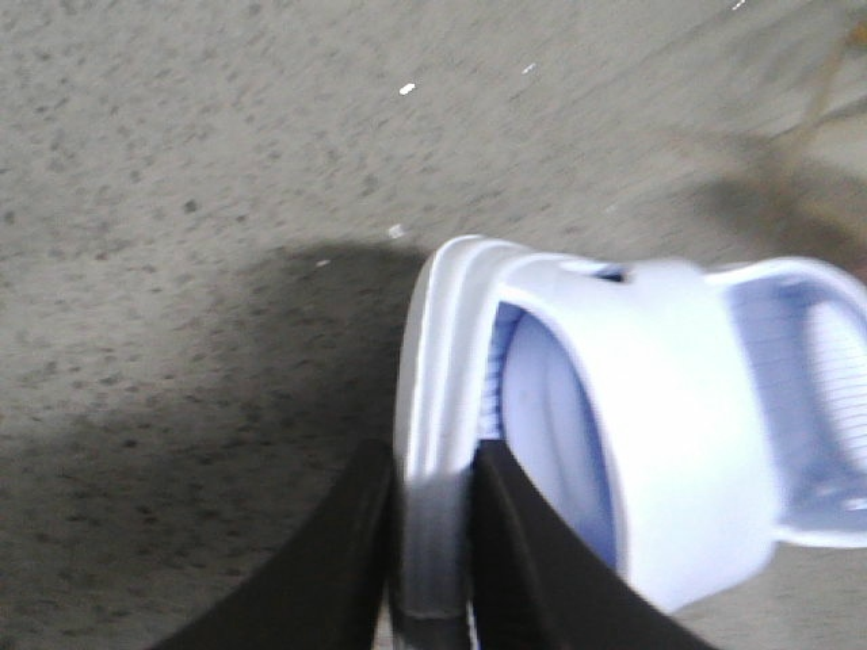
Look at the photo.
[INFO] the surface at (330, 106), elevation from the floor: 0.0 centimeters
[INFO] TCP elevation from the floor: 7.3 centimeters
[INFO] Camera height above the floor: 16.7 centimeters
